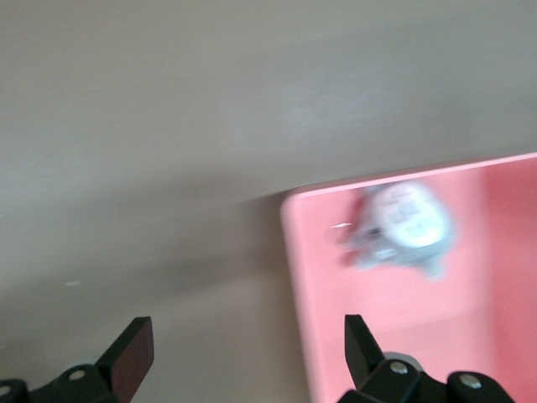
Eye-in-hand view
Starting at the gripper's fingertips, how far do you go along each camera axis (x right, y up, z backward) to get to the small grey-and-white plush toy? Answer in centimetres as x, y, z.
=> 13.8, 3.8, -14.1
